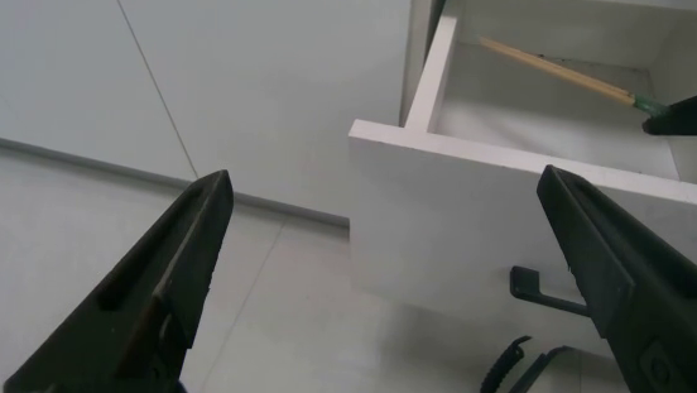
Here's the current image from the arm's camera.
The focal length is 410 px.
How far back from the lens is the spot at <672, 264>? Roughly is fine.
0.08 meters
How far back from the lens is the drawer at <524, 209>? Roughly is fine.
0.27 meters
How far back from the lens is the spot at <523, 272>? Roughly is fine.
0.31 meters
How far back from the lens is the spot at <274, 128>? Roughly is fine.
0.64 meters
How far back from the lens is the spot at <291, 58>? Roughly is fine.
0.53 meters
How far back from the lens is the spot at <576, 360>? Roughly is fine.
0.70 meters
